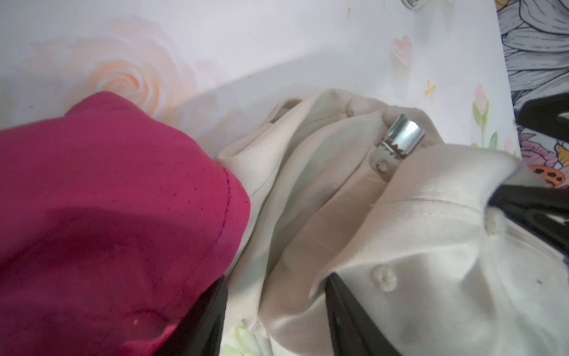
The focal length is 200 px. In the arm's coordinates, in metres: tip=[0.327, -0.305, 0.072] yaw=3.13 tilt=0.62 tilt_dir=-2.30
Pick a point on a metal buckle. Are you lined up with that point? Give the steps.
Metal buckle: pixel (400, 138)
Spot straight below the gripper: (266, 269)
Gap right in the image ≈ 0.073 m
Gap up in the image ≈ 0.068 m
Image right, in the arm's axes = (cos(yaw), sin(yaw)) = (cos(3.13), sin(3.13)) = (-1.000, 0.012)
Image up, in the arm's axes = (-sin(yaw), cos(yaw)) = (-0.012, -1.000)
Move = gap right * image right + gap up * image up = 0.073 * (-1.000, 0.012) + 0.068 * (-0.012, -1.000) = (-0.074, -0.067) m
New position = tip + move = (0.327, -0.305) + (-0.074, -0.067) = (0.253, -0.372) m
Distance to move = sqrt((-0.074)^2 + (-0.067)^2) = 0.100 m
Lined up (within 0.02 m)? 0.100 >= 0.02, so no
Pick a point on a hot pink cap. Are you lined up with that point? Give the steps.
Hot pink cap: pixel (108, 215)
Spot straight below the gripper: (266, 269)
Gap right in the image ≈ -0.064 m
Gap up in the image ≈ 0.036 m
Image right, in the arm's axes = (cos(yaw), sin(yaw)) = (cos(3.13), sin(3.13)) = (-1.000, 0.012)
Image up, in the arm's axes = (-sin(yaw), cos(yaw)) = (-0.012, -1.000)
Move = gap right * image right + gap up * image up = -0.064 * (-1.000, 0.012) + 0.036 * (-0.012, -1.000) = (0.064, -0.037) m
New position = tip + move = (0.327, -0.305) + (0.064, -0.037) = (0.391, -0.342) m
Distance to move = sqrt(0.064^2 + (-0.037)^2) = 0.074 m
Lined up (within 0.02 m)? 0.074 >= 0.02, so no
